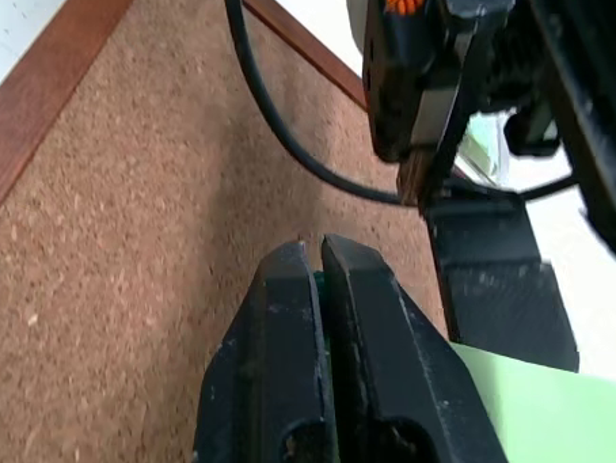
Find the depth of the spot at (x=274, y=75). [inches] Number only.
8.9
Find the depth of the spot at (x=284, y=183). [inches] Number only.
8.1
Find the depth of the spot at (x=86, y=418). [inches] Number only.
4.9
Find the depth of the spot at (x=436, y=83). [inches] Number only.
4.1
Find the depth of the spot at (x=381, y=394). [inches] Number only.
2.4
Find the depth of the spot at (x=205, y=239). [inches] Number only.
6.7
